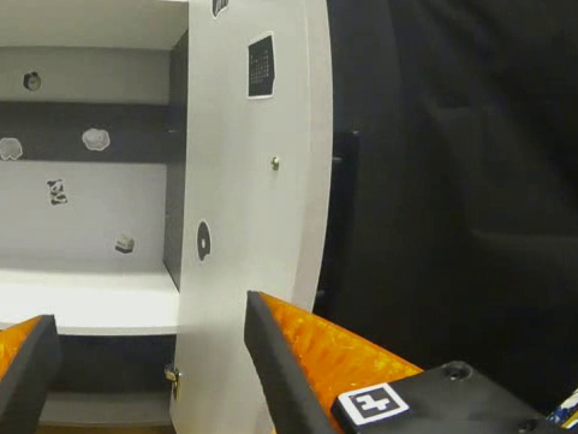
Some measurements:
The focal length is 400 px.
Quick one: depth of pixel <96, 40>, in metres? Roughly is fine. 0.50m.
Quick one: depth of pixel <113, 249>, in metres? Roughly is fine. 0.67m.
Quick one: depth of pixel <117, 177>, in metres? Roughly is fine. 0.64m.
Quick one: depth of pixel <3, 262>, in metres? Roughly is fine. 0.53m.
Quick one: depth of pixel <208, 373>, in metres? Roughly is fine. 0.34m.
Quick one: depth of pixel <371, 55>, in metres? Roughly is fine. 0.96m.
